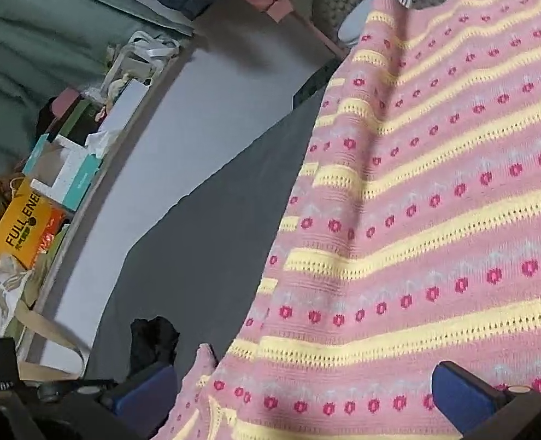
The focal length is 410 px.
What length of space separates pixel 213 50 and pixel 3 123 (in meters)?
0.87

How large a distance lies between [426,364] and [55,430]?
0.14 m

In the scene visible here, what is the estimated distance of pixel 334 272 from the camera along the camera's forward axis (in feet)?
0.76

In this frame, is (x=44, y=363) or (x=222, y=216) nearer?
(x=222, y=216)

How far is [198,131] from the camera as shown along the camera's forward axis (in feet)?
3.79

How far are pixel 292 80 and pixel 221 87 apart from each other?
31.6 centimetres

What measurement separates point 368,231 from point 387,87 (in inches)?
4.69

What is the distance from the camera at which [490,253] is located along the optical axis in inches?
6.14

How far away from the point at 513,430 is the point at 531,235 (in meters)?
0.11

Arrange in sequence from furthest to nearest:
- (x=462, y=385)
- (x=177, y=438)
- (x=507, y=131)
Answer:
(x=177, y=438) → (x=507, y=131) → (x=462, y=385)

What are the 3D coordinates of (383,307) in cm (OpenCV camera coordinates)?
(5.6, 4.3, 19.4)

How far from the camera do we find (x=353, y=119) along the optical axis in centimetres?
26.4

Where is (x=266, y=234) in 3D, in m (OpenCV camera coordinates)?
(-0.003, 0.012, 0.346)

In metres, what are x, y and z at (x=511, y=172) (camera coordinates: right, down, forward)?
(0.111, -0.025, 0.166)

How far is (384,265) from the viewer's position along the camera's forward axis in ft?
0.69

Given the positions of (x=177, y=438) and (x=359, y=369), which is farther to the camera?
(x=177, y=438)

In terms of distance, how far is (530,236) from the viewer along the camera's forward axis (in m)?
0.14

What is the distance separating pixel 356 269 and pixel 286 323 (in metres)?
0.05

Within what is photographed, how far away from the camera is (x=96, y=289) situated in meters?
0.85

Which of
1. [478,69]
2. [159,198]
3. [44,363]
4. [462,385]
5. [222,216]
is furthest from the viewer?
[159,198]

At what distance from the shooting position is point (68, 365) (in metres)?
0.75

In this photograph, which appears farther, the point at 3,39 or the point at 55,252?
the point at 3,39

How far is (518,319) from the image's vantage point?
13.0cm
